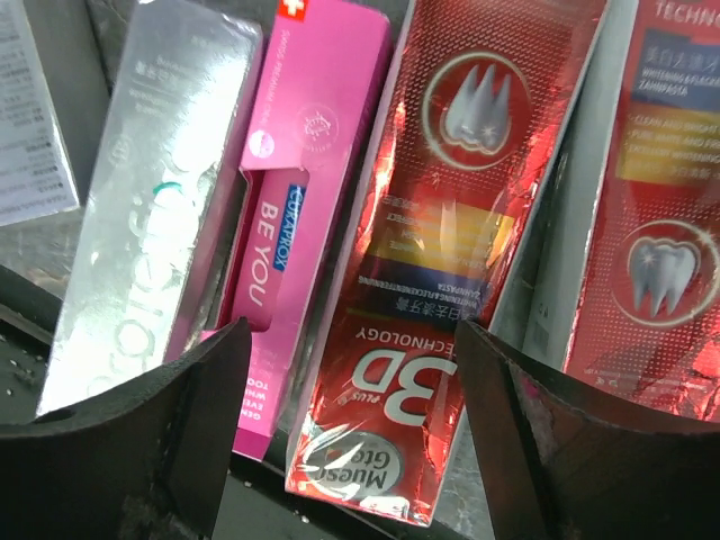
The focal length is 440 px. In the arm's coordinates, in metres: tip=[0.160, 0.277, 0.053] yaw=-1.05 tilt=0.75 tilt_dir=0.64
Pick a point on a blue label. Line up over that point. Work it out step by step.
Blue label: at (296, 191)
Going straight down, the gripper lands at: (353, 330)
Error right in the image ≈ -0.021 m
Error up in the image ≈ 0.048 m
Image right, in the arm's axes = (cos(yaw), sin(yaw)) = (cos(-1.05), sin(-1.05)) = (0.498, -0.867)
Image up, in the arm's axes = (-sin(yaw), cos(yaw)) = (0.867, 0.498)
Move = error right × image right + error up × image up = -0.021 × (0.498, -0.867) + 0.048 × (0.867, 0.498) = (0.031, 0.042) m
Target = tip + move = (0.160, 0.277) + (0.031, 0.042) = (0.191, 0.319) m
Length of the move = √(0.031² + 0.042²) = 0.052 m
Lined up to begin with (within 0.02 m)? 0.052 ≥ 0.02, so no
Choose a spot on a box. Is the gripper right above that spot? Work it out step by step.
Box: at (163, 191)
Going straight down, the gripper lands at: (353, 330)
Error right in the image ≈ -0.067 m
Error up in the image ≈ 0.048 m
Image right, in the arm's axes = (cos(yaw), sin(yaw)) = (cos(-1.05), sin(-1.05)) = (0.498, -0.867)
Image up, in the arm's axes = (-sin(yaw), cos(yaw)) = (0.867, 0.498)
Move = error right × image right + error up × image up = -0.067 × (0.498, -0.867) + 0.048 × (0.867, 0.498) = (0.008, 0.082) m
Target = tip + move = (0.160, 0.277) + (0.008, 0.082) = (0.168, 0.359) m
Length of the move = √(0.008² + 0.082²) = 0.082 m
Lined up (within 0.02 m)? 0.082 ≥ 0.02, so no
